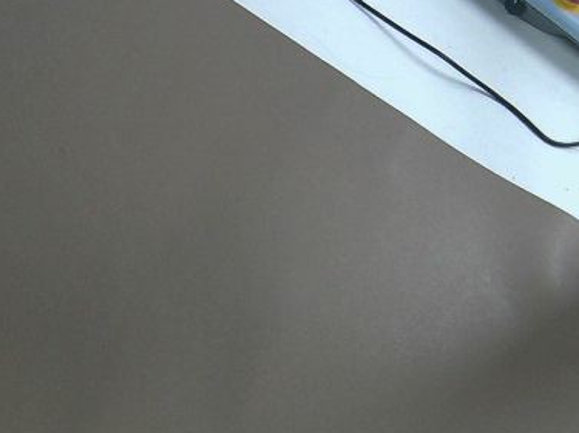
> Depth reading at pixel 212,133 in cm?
Somewhere near 30.9 centimeters.
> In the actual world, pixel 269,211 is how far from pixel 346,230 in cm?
Somewhere around 3.5 centimeters.
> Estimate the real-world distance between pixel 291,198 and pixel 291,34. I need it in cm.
Just about 21.8 centimeters.
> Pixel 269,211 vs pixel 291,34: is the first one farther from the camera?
nope
